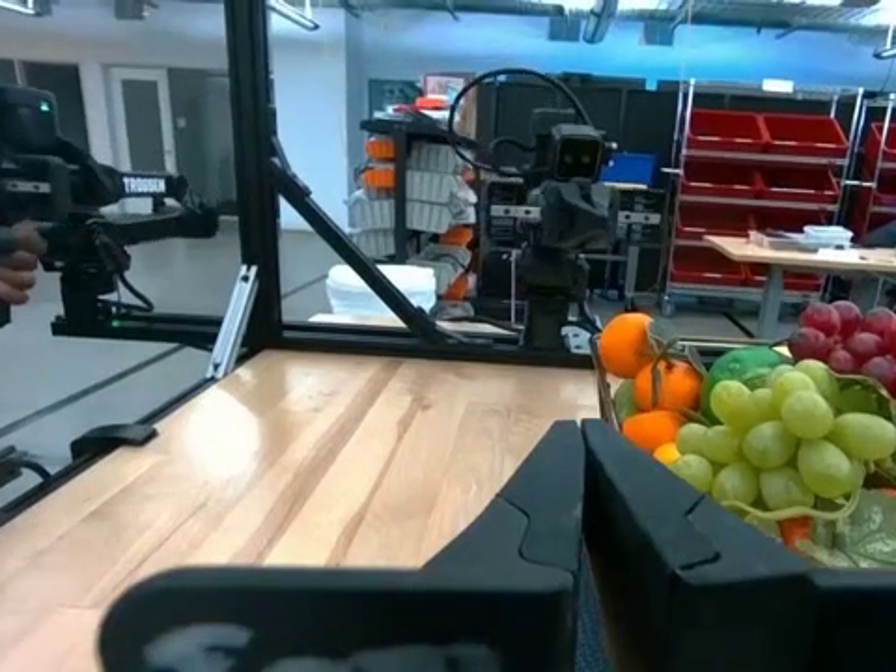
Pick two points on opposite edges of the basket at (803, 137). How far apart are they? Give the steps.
Actual span ≈ 50.6 cm
Edge pixels: (768, 135), (842, 135)
Apparent span = 842 - 768 = 74 px
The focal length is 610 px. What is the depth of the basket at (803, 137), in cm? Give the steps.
Depth = focal length * actual span / apparent span = 610 * 50.6 / 74 = 417.1 cm
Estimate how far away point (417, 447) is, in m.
0.54
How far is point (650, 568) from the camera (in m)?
0.06
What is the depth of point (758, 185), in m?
4.30
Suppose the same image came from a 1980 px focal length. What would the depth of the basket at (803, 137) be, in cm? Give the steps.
Depth = focal length * actual span / apparent span = 1980 * 50.6 / 74 = 1353.9 cm
